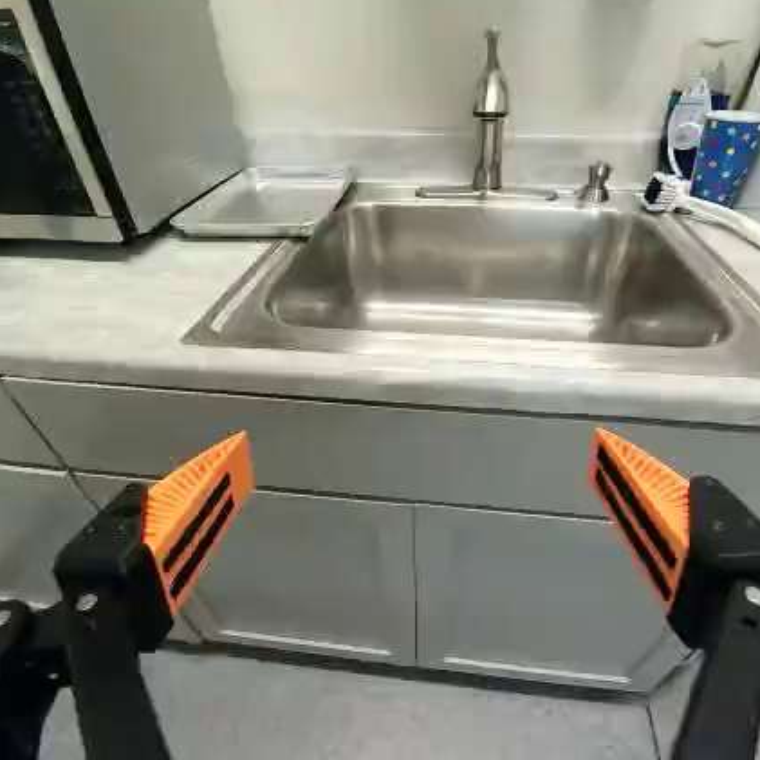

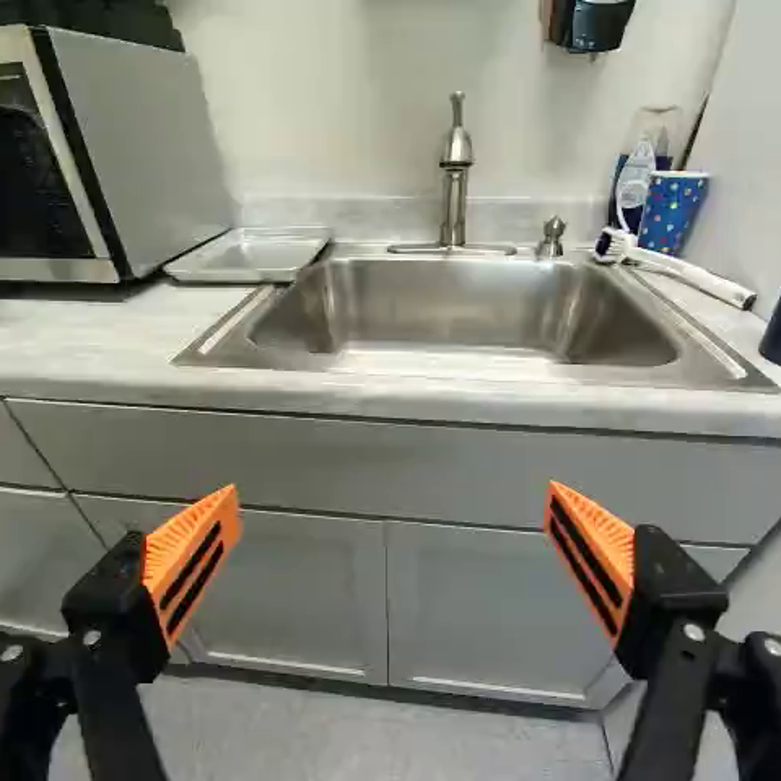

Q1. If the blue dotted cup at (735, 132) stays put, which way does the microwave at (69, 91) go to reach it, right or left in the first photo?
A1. right

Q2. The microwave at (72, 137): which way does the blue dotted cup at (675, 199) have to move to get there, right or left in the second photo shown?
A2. left

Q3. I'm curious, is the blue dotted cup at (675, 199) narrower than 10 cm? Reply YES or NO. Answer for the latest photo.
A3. YES

